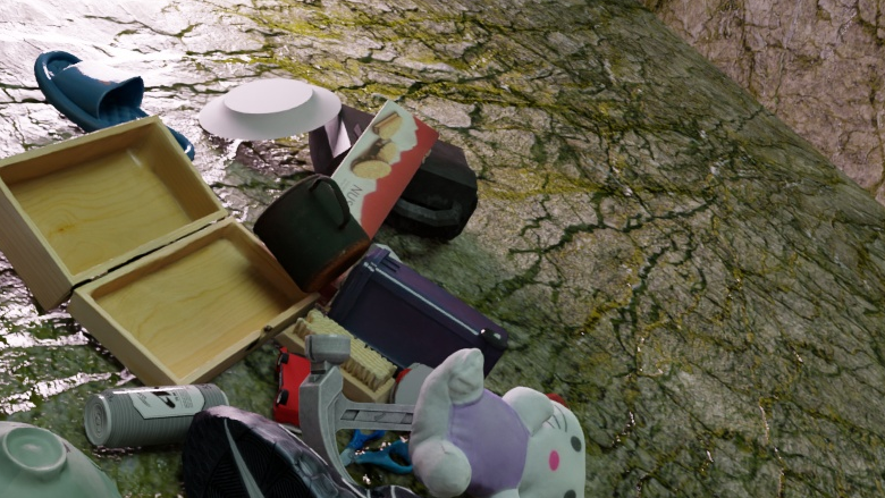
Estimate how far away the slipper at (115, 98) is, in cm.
113.2
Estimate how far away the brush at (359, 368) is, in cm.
95.8
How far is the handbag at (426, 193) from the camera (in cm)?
124.4
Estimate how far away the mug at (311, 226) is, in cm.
97.1
